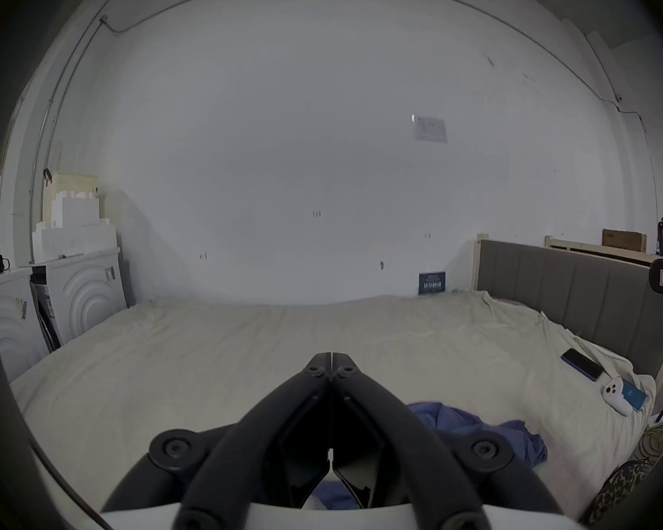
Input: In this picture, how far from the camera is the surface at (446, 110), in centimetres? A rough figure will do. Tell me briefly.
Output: The surface at (446, 110) is at a depth of 105 cm.
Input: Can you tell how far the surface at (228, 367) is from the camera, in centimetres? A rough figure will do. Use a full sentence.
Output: The z-distance from the camera to the surface at (228, 367) is 56 cm.
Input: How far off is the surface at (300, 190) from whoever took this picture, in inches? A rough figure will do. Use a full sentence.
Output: Looking through the camera, the surface at (300, 190) is about 43 in away.
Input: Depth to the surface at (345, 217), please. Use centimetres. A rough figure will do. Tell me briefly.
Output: The depth of the surface at (345, 217) is 114 cm.
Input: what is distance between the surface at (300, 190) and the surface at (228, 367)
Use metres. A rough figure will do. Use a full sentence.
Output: In the real scene, the surface at (300, 190) and the surface at (228, 367) are separated by 0.87 m, point to point.
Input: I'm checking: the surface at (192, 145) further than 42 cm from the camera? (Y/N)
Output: Y.
